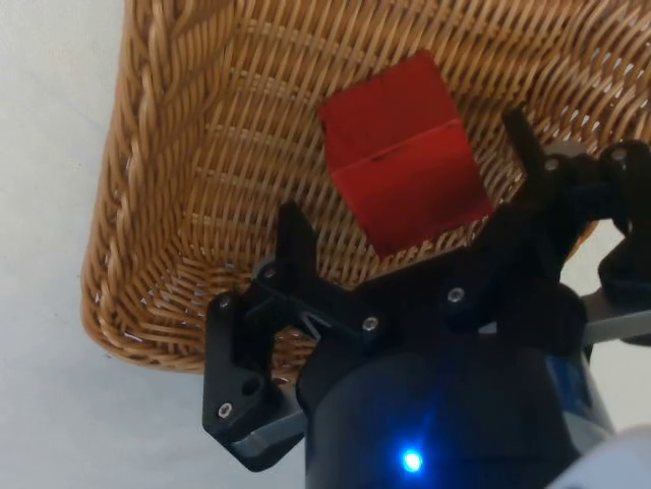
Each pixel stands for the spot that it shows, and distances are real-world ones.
- measured distance the point at (315, 217) to the point at (426, 213): 7.9 cm
- the point at (274, 470) vs the point at (315, 217) closest: The point at (315, 217)
- camera range to the point at (158, 110): 20.8 cm
- the point at (309, 157) vs the point at (381, 129) depth delta: 5.3 cm
- the point at (426, 213) camera distance: 23.5 cm
- the point at (274, 31) camera distance: 24.0 cm
- distance between the point at (274, 470) and the point at (274, 31): 37.2 cm
